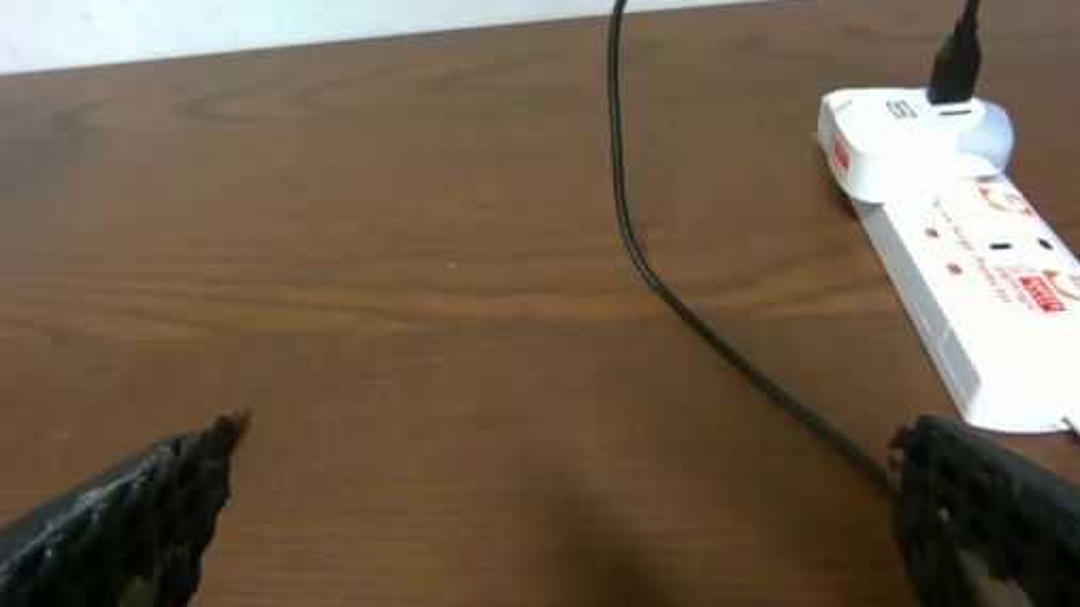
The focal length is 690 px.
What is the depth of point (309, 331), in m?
0.321
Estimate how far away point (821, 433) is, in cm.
24.4
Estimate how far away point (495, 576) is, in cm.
22.1
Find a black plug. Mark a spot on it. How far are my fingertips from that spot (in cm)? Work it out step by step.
Where the fingertips would meet: at (537, 493), depth ≈ 9.5 cm
Black plug: at (959, 54), depth ≈ 28.6 cm
Ahead = object depth − fingertip depth = 28.6 − 9.5 = 19.1 cm
Right of the fingertips ≈ 17.5 cm
Down from the fingertips ≈ -11.2 cm
Straight-line distance = √(ahead² + right² + down²) = √(19.1² + 17.5² + (-11.2)²) = 28.2 cm
